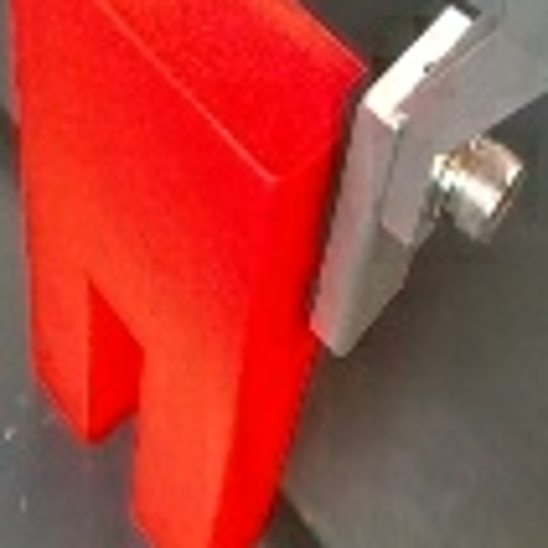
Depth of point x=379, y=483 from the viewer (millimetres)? Estimated at 178mm.
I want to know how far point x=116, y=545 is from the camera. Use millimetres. 184mm or so.
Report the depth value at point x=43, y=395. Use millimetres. Estimated at 200mm.
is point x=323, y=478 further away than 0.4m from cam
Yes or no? no
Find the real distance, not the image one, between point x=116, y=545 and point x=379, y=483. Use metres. My estimate is 0.061m.
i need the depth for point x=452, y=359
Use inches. 6.9in from the camera.
